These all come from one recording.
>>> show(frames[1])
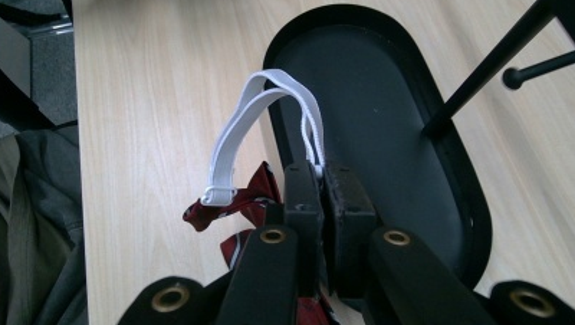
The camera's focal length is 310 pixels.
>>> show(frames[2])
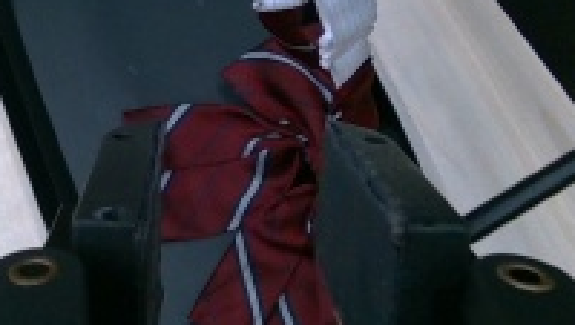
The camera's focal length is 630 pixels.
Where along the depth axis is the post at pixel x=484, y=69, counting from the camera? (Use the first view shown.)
Approximately 7.8 inches
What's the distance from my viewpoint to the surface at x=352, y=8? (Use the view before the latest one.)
Approximately 12.5 inches
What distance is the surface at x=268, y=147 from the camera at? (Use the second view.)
Approximately 11.1 inches
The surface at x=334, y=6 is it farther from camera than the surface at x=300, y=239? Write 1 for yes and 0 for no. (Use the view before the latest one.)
1
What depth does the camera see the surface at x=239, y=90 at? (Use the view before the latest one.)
Approximately 13.0 inches
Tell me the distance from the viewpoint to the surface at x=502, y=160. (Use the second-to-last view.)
Approximately 11.6 inches
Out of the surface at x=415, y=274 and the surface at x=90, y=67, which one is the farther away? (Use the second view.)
The surface at x=90, y=67
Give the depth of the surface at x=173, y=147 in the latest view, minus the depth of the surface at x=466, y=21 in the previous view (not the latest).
-2.2 inches
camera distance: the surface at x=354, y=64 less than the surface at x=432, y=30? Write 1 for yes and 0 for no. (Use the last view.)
1
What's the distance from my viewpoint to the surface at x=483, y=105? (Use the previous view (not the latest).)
Approximately 12.3 inches
